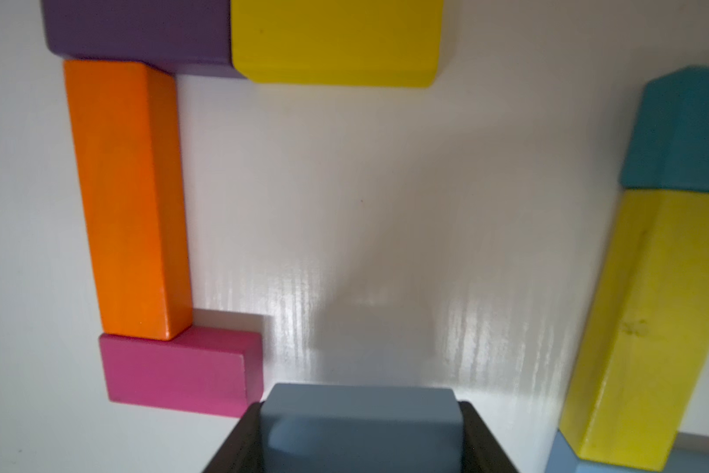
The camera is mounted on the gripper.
The straight-line distance between the gripper tips and the magenta block seen at (179, 371) is 8 centimetres.
Distance from the claw tips to the teal block seen at (699, 131) is estimated at 13 centimetres.
Measured against the claw, the yellow bar seen at (658, 326) lies right.
Aligning the TCP with the orange bar seen at (129, 195) requires a shift to the left.
The side-to-side move that centers the gripper on the purple block seen at (136, 32) is 7 centimetres left.
In the end effector frame, the vertical misalignment between the approach axis and the yellow block seen at (336, 41) is 10 centimetres up.
The fingertips would draw level with the orange bar seen at (129, 195) after a forward move of 4 centimetres.
